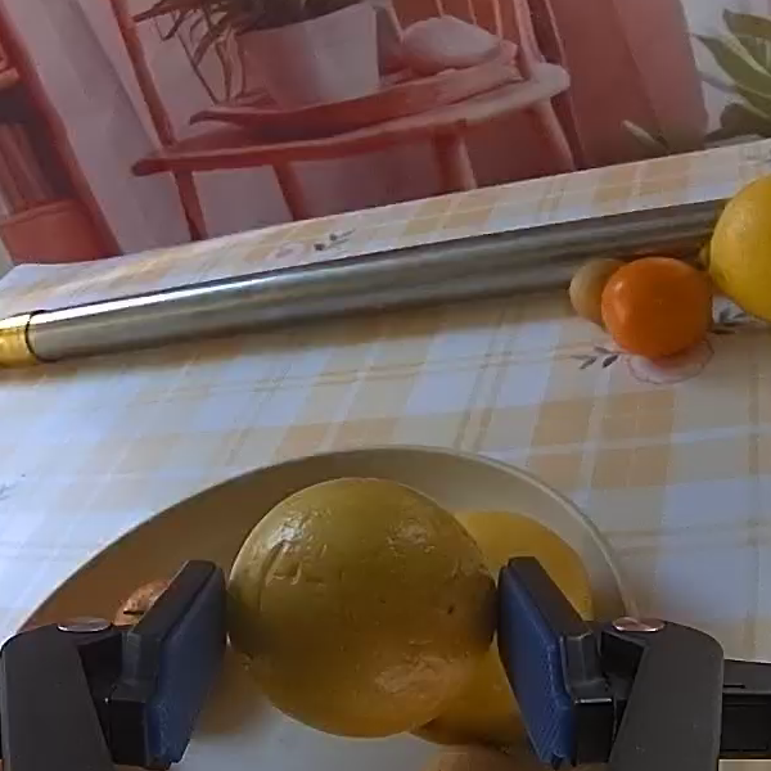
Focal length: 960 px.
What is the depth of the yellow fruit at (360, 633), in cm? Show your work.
Physical size ≈ 3.9 cm
Edges: (360, 478), (360, 738)
Size in pixels = 738 - 478 = 260 px
Distance = focal length * physical size / size in pixels = 960 * 3.9 / 260 = 14.4 cm
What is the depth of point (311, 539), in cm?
13.7
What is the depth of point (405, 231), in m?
0.51
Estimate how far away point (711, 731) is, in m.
0.07
